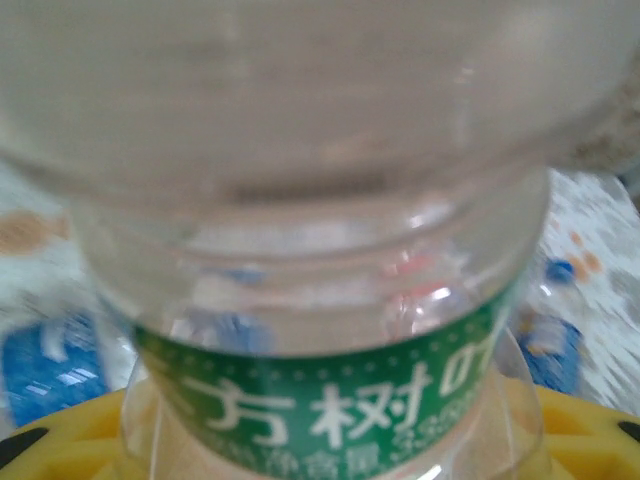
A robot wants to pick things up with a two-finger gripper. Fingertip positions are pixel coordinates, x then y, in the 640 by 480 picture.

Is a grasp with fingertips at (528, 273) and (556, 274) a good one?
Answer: Yes

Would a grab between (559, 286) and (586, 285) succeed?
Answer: No

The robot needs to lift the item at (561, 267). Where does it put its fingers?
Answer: [[537, 251], [550, 305]]

